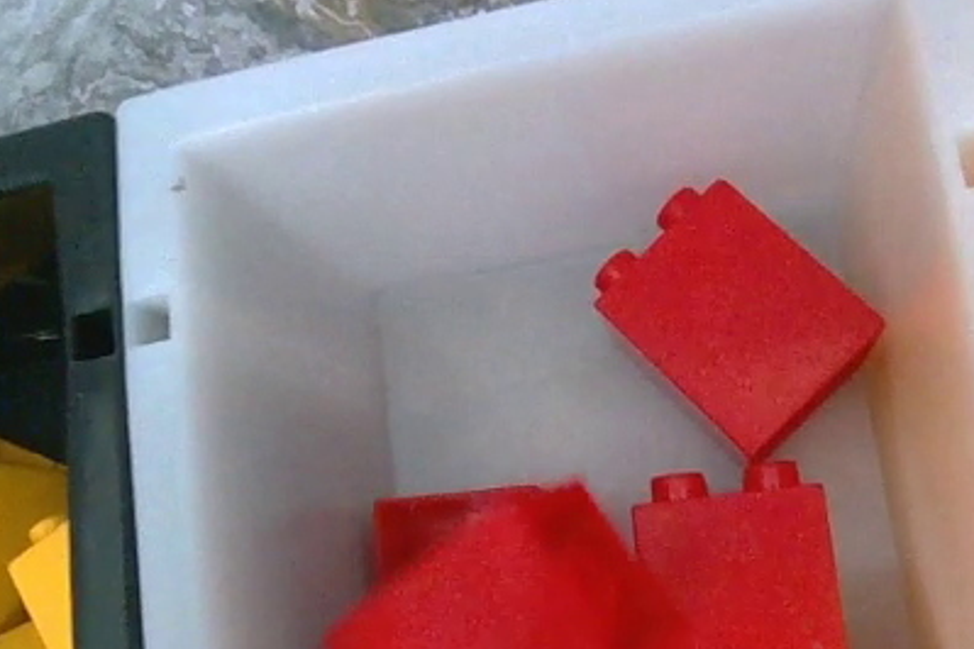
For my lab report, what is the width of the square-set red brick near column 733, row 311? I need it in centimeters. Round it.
roughly 4 cm
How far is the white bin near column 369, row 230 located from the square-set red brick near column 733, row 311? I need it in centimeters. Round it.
roughly 7 cm
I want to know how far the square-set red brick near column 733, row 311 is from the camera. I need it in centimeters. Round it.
roughly 16 cm
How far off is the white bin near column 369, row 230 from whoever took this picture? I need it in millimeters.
roughly 171 mm
